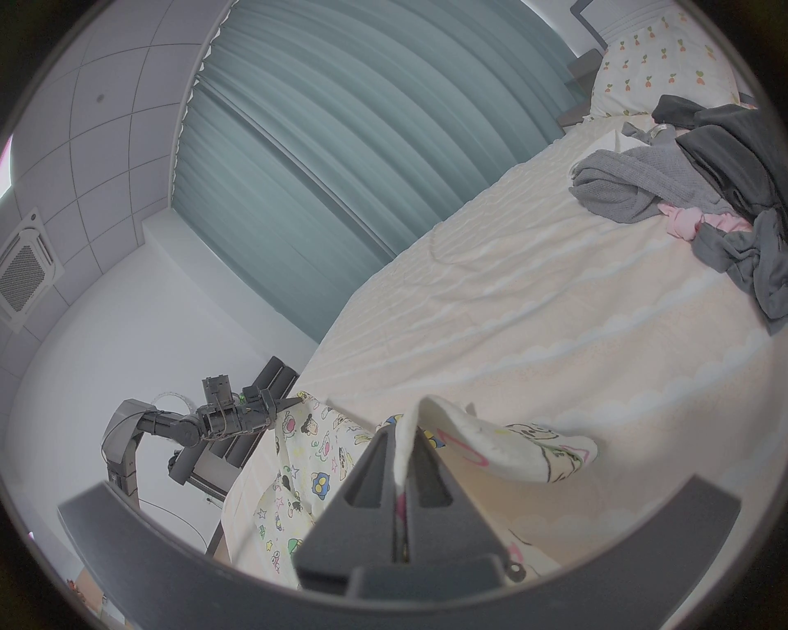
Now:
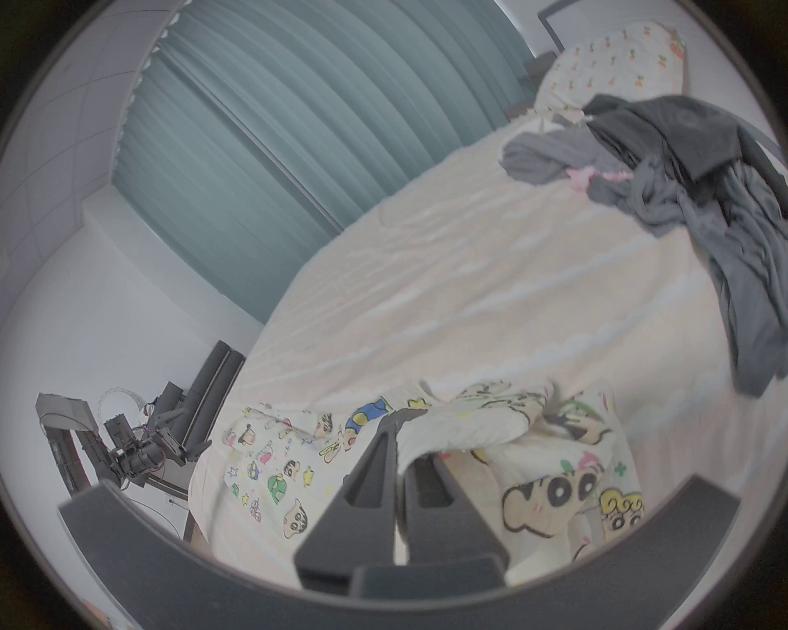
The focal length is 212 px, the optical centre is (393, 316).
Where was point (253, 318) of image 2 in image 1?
[307, 336]
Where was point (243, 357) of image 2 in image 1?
[295, 372]
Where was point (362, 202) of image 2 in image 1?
[415, 227]
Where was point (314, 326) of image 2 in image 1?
[355, 375]
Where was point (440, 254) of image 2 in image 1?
[500, 318]
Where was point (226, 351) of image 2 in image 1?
[279, 366]
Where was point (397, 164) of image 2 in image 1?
[448, 186]
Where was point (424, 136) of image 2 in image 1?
[475, 155]
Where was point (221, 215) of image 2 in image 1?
[277, 239]
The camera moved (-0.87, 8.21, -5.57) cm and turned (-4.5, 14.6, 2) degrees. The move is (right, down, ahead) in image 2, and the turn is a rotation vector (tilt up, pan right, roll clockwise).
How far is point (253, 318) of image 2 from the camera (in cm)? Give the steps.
Same point in image 1: (307, 336)
Lens distortion: too large to triangulate
Depth ≈ 229.0 cm
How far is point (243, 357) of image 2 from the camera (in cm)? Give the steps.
Same point in image 1: (295, 372)
Lens distortion: too large to triangulate
Depth ≈ 203.1 cm
